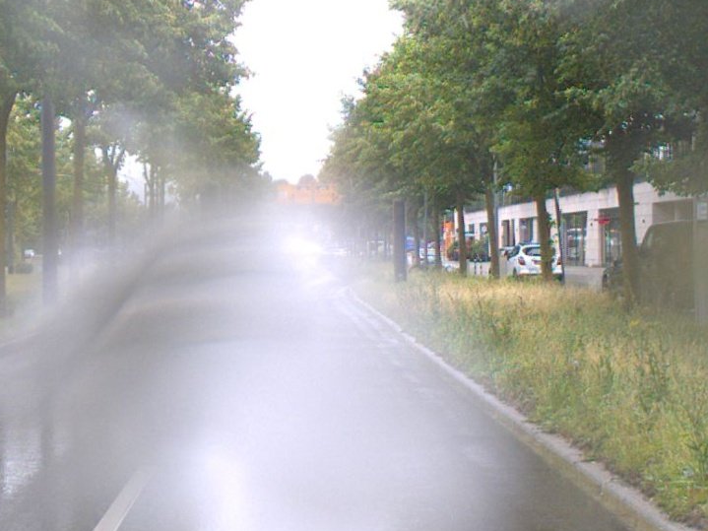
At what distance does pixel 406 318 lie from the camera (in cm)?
3077

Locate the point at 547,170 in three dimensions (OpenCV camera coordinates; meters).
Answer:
(3.99, -1.87, 33.03)

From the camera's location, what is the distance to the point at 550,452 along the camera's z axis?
1330cm

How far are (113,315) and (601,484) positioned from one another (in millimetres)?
25009

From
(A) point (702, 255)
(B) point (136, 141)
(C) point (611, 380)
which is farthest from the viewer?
(B) point (136, 141)

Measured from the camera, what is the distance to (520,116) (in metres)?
32.0

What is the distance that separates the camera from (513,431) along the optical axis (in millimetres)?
16140

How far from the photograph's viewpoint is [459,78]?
29163mm

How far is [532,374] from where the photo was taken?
53.0ft

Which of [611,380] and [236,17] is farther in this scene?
[236,17]

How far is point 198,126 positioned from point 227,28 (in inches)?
763

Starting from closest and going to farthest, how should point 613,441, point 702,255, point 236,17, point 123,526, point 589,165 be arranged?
point 123,526, point 613,441, point 702,255, point 589,165, point 236,17

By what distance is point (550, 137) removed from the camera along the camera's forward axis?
31969 millimetres

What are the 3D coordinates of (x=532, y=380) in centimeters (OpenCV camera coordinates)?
(180, 111, 1614)

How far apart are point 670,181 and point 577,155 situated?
9.89m

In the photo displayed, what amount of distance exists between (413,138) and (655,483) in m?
38.7

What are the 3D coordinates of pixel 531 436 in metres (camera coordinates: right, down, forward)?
(1.77, 1.63, 15.98)

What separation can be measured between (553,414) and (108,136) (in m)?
35.3

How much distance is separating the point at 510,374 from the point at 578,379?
2.78 metres

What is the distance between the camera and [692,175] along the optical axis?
23.3 m

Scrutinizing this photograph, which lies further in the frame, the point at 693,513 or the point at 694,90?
the point at 694,90

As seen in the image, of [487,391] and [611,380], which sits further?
[487,391]

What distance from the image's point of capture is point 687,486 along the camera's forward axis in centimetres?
912
